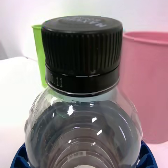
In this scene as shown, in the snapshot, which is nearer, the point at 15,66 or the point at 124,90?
the point at 124,90

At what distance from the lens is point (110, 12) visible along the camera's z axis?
42.1 cm

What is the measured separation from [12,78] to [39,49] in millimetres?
256

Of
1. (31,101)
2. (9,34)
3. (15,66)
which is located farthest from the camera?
(9,34)

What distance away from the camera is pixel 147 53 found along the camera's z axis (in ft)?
0.751

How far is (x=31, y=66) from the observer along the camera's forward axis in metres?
0.745

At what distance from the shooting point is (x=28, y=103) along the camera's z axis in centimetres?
43.7

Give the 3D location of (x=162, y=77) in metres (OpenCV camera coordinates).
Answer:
(0.133, -0.010, 0.233)

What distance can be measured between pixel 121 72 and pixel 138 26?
17.3 cm

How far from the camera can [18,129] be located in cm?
33.6

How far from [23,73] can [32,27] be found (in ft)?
0.964

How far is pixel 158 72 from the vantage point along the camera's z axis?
0.232 meters

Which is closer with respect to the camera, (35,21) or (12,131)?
(12,131)

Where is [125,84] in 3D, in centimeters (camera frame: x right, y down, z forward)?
(8.8, 0.1, 29.1)

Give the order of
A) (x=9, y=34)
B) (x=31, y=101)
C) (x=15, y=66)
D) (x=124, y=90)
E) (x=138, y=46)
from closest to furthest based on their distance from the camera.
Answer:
(x=138, y=46)
(x=124, y=90)
(x=31, y=101)
(x=15, y=66)
(x=9, y=34)

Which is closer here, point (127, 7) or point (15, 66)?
point (127, 7)

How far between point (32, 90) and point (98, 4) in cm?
37.6

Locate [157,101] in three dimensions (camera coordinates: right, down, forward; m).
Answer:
(0.136, 0.033, 0.256)

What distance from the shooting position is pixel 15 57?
0.894 meters

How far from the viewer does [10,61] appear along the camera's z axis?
0.819m

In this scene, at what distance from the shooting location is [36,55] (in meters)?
0.784

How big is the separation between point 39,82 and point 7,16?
0.561 m

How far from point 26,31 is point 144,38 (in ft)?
2.141
